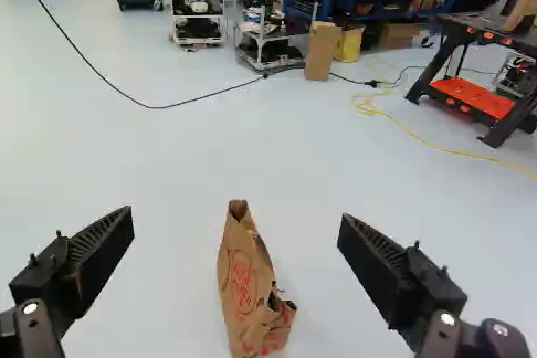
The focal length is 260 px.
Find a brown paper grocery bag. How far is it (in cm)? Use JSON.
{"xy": [252, 290], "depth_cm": 74.4}
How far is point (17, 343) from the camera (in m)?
0.102
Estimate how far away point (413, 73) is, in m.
2.558
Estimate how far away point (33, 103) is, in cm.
193.5
